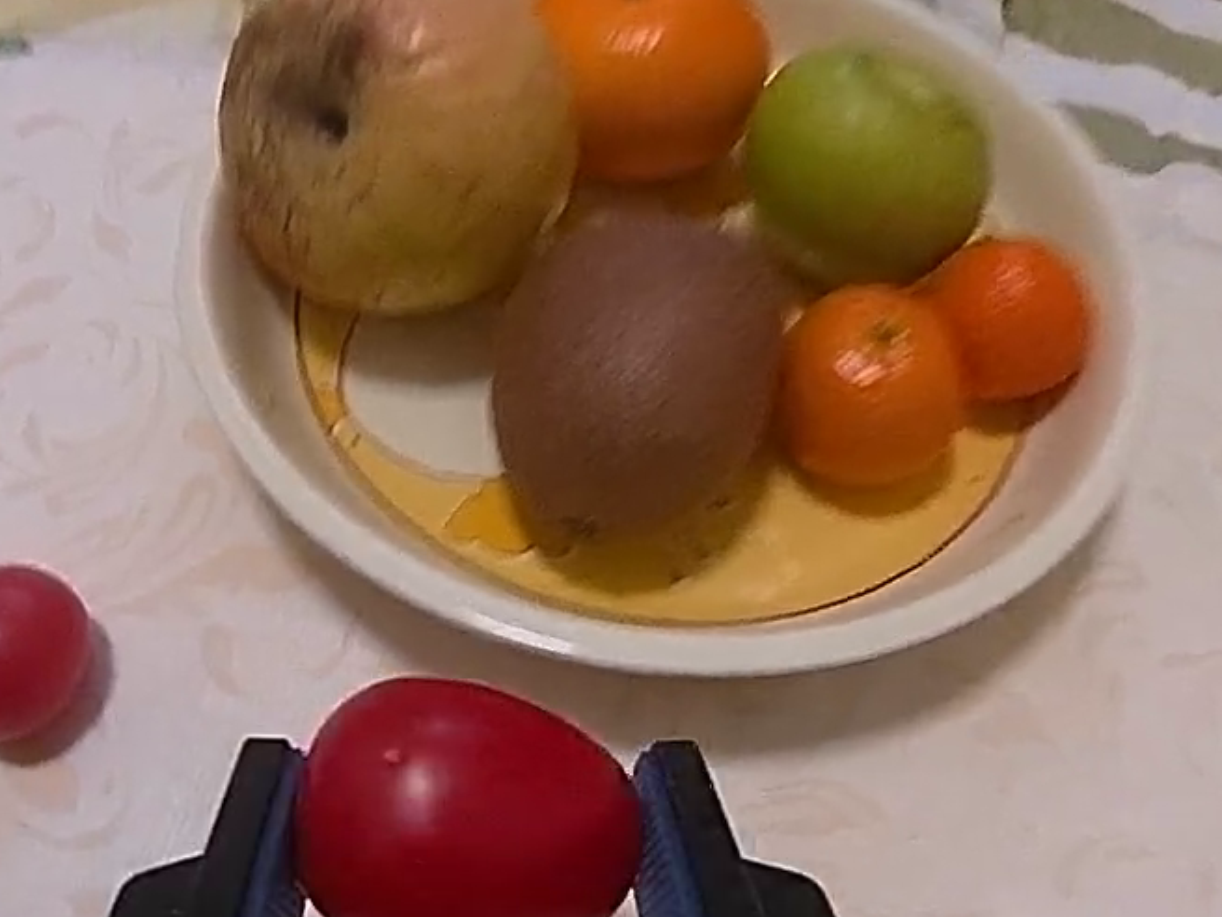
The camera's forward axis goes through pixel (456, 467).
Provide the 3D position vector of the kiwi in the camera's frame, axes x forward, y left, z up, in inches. 7.3, -1.1, 1.0
